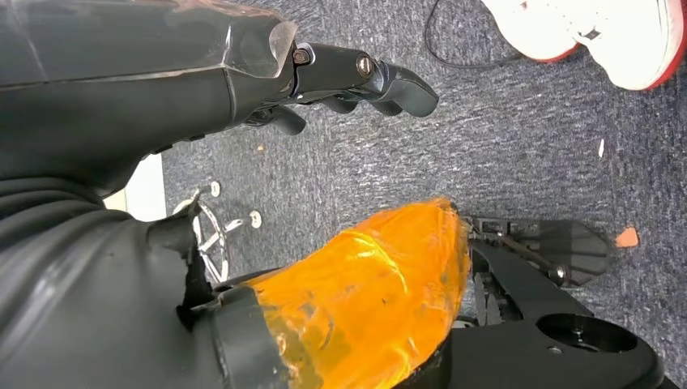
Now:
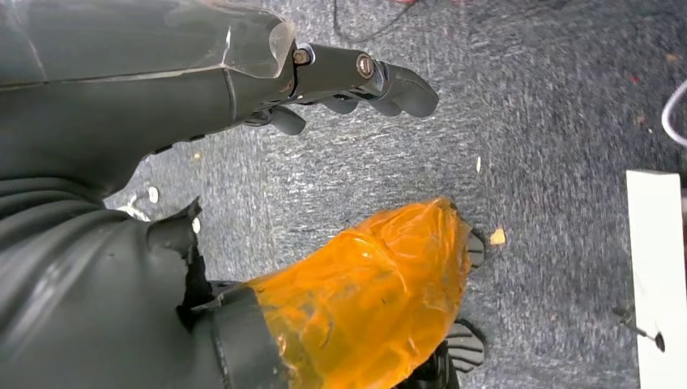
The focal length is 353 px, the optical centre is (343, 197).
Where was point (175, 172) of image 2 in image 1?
[237, 165]
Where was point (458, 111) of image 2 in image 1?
[574, 85]
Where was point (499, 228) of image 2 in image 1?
[629, 228]
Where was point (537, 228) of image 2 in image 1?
[685, 229]
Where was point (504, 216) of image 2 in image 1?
[637, 213]
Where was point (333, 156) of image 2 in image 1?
[412, 144]
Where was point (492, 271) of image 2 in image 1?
[618, 281]
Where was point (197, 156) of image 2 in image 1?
[260, 148]
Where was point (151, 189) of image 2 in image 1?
[213, 183]
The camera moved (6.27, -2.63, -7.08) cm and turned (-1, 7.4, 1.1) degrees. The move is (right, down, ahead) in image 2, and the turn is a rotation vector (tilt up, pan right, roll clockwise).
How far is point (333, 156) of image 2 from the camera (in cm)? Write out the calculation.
Match in image 1: (412, 144)
Lens distortion: small
With the camera's turn undone = (412, 144) rotated by (1, -7.4, -1.1) degrees = (365, 138)
Disparity in x = 365 - 333 = 32 px
Pixels from centre = 365 - 343 = 22 px
Depth = (focal length * move right - pixels from centre * move ahead) / disparity = (353 * 6.27 - 22 * (-7.08)) / 32 = (2213.31 - (-155.76)) / 32 = 2369.07 / 32 = 74.0 cm
